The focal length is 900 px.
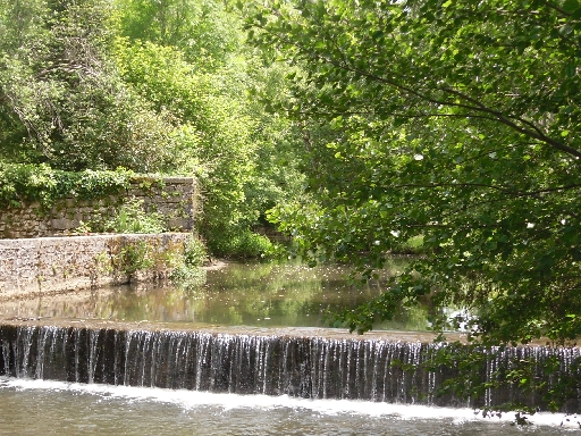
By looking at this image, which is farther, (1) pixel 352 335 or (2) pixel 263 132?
(2) pixel 263 132

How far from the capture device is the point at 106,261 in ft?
60.6

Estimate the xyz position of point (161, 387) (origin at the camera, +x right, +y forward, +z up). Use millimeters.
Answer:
(-1532, 10581, -2019)

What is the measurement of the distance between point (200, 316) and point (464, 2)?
1027 cm

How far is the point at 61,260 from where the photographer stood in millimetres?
16919

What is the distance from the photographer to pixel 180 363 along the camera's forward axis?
416 inches

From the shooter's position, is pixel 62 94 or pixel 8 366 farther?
pixel 62 94

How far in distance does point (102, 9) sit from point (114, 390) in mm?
15807

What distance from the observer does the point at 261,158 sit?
3185 centimetres

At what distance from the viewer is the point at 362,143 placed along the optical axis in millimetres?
4923

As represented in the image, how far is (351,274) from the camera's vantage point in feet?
15.7

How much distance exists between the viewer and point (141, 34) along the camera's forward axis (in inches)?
1323

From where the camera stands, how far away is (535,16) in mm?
3880

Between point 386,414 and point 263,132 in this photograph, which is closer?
point 386,414

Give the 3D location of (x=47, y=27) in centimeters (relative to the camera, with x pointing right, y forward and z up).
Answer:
(-647, 2377, 505)

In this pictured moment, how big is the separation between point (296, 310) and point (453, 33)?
35.2ft

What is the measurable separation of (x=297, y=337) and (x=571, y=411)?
9.85 ft

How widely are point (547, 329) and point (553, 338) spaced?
0.19 metres

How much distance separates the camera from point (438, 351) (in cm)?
481

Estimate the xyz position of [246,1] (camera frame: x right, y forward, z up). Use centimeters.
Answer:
(-23, 476, 113)

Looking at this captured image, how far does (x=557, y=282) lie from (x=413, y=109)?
1.12 m

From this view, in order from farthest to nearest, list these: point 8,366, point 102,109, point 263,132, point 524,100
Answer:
point 263,132, point 102,109, point 8,366, point 524,100

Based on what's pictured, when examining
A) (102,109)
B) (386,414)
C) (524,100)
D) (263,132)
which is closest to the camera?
(524,100)
